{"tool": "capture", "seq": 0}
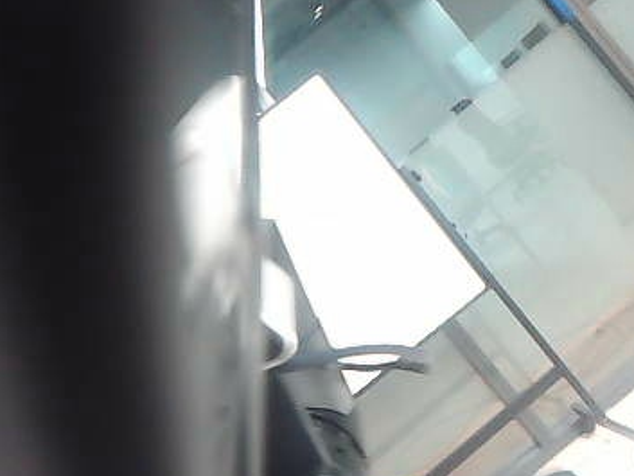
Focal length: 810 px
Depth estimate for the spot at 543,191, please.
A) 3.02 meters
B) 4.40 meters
A)
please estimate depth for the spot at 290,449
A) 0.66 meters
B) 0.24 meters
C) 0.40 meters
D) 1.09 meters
B)
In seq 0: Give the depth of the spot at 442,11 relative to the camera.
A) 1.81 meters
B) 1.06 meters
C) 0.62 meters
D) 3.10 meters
D)
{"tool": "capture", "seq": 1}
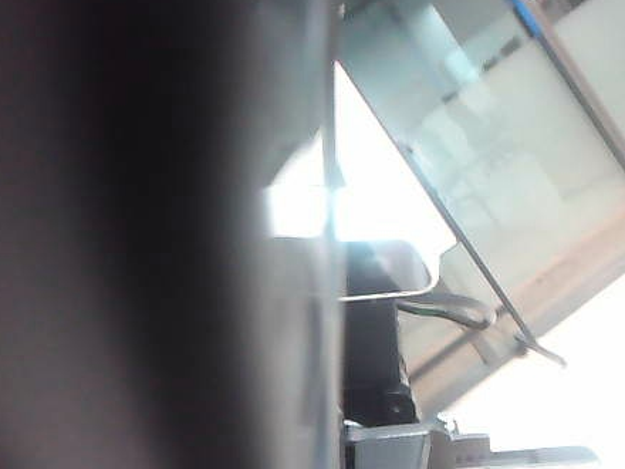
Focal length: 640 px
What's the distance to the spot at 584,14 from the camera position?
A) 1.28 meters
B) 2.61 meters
B)
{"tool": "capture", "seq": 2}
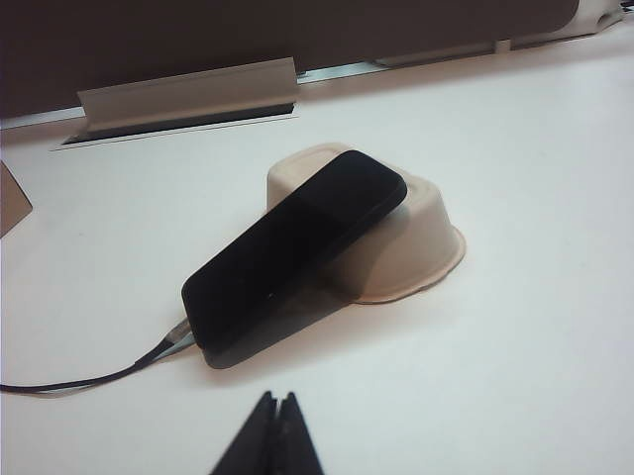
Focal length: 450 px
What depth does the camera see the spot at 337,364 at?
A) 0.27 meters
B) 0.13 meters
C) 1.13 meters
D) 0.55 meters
A)
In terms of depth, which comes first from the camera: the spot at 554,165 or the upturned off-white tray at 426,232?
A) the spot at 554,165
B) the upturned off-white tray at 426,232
B)
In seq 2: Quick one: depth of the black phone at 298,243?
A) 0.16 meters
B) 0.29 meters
B)
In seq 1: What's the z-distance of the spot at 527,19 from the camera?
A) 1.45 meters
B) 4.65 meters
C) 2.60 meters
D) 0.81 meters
C)
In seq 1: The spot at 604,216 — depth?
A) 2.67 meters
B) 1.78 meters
A)
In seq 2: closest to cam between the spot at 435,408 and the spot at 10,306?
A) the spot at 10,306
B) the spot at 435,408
B)
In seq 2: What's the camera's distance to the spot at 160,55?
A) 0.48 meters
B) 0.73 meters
B)
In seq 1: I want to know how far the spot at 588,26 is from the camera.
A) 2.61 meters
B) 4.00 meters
A)
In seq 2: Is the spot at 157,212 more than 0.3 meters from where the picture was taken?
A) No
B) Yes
B)
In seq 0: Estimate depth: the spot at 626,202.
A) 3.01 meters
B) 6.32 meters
A)
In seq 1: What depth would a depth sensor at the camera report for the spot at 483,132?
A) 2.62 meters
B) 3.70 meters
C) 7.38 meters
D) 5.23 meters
A)
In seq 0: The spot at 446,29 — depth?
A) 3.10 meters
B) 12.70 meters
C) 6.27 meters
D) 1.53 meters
A)
